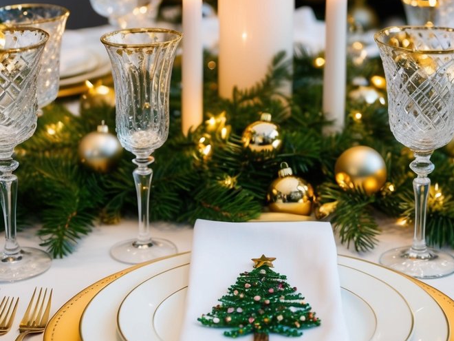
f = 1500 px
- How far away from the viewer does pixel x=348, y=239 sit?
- 136 cm.
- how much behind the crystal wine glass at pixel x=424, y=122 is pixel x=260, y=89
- 28 cm.
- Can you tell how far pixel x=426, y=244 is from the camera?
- 138 cm.
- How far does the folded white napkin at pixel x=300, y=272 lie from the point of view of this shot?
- 123 cm.
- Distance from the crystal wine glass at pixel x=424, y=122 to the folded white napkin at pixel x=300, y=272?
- 18 cm.
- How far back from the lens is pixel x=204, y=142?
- 148 cm.
